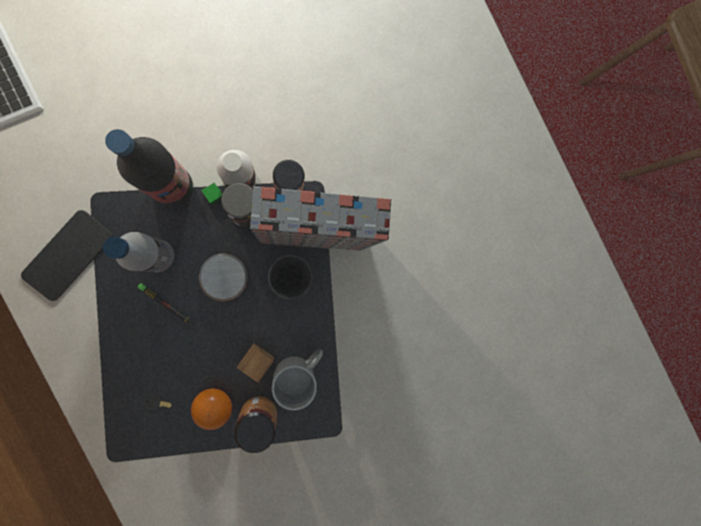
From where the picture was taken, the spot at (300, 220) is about 691 mm away.
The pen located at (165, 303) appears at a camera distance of 912 mm.
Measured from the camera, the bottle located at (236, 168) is 809 mm away.
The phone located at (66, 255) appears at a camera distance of 894 mm.
